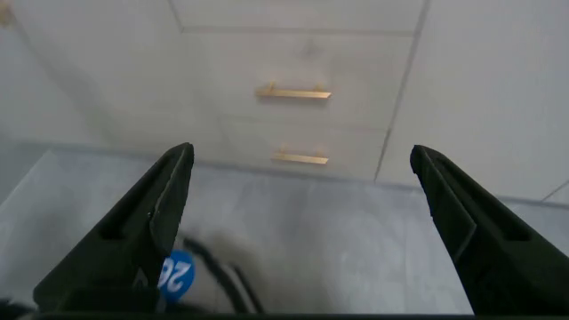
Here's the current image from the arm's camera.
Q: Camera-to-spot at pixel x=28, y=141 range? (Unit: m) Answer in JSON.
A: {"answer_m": 1.057}
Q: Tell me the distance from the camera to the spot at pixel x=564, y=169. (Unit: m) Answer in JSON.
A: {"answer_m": 0.672}
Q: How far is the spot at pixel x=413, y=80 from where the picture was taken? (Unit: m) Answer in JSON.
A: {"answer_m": 0.537}
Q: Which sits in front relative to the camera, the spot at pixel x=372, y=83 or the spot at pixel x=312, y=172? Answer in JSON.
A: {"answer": "spot at pixel x=372, y=83"}
